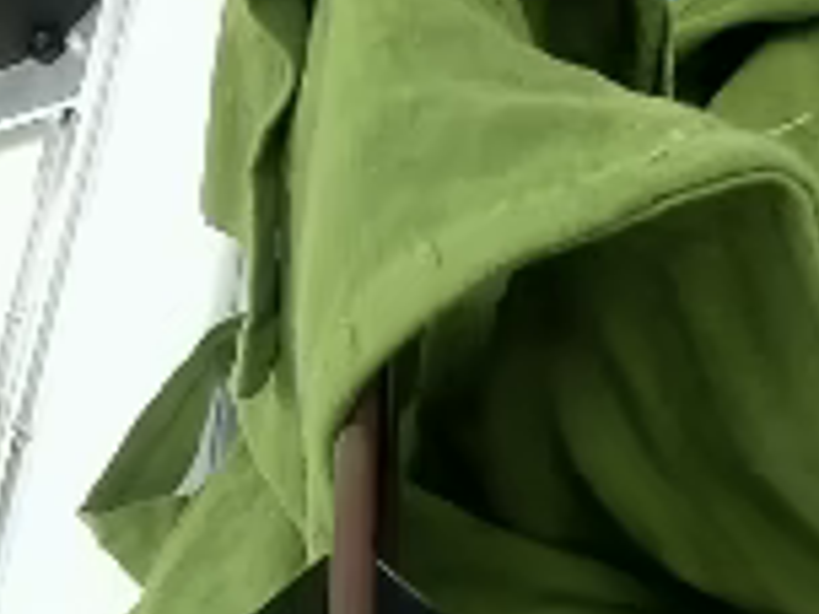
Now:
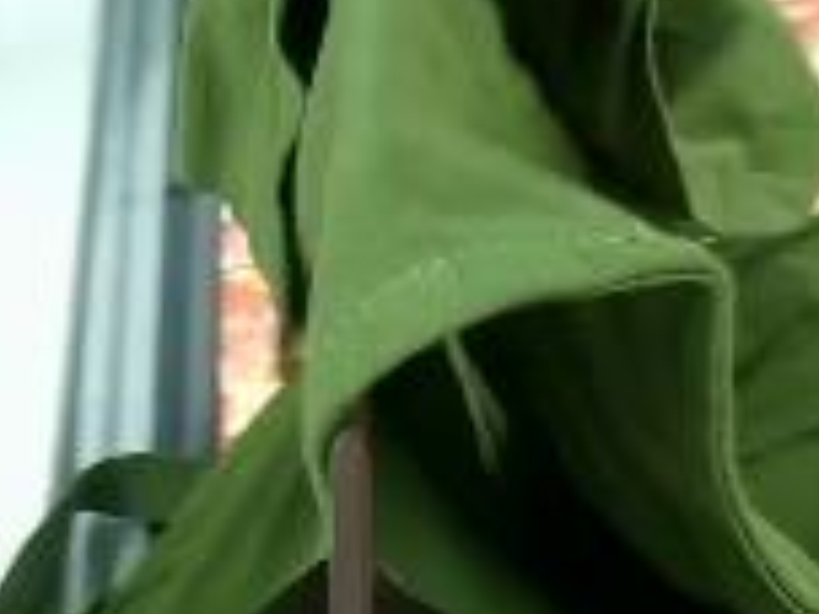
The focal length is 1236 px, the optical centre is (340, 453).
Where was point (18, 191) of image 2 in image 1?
[193, 14]
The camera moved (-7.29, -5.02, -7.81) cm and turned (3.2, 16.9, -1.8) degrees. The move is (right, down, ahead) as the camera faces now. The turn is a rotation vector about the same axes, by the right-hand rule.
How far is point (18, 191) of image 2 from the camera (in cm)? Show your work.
In image 1: (193, 14)
Lens distortion: small
Without the rotation = (193, 14) rotated by (-3.2, -16.9, 1.8) degrees = (-181, 48)
Shift in x = -181 − 18 = -199 px
Pixels from centre = -181 − 340 = -521 px
Depth = (focal length × move right − pixels from centre × move ahead) ÷ shift = (1236 × (-7.29) − (-521) × (-7.81)) ÷ (-199) = (-9010.44 − 4069.01) ÷ (-199) = -13079.45 ÷ (-199) = 65.7 cm
